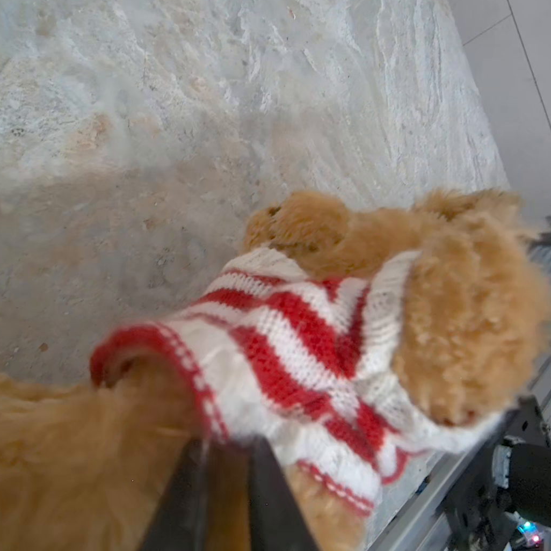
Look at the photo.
* **horizontal and vertical TCP correction for the red-and-white knit sweater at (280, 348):** 1 inch to the right and 1 inch up.
